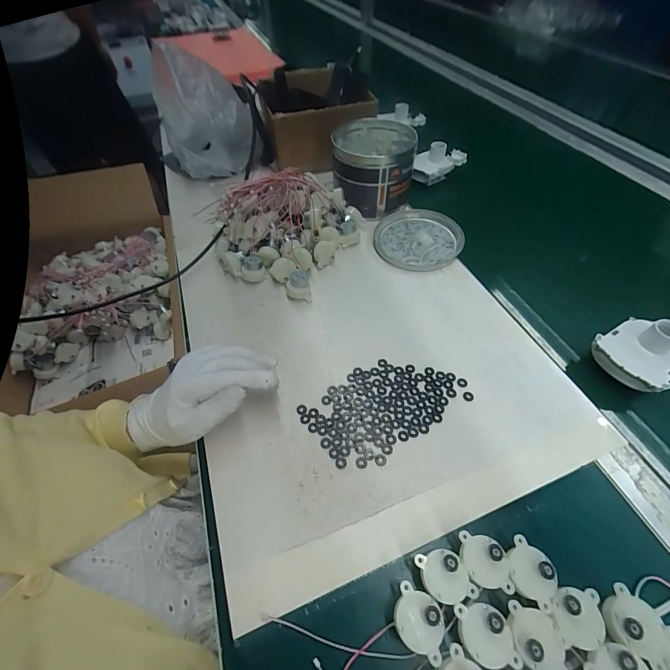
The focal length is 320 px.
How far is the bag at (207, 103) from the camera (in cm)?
55.7
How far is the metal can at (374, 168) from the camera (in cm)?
53.2
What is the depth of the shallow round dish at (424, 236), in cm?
49.9
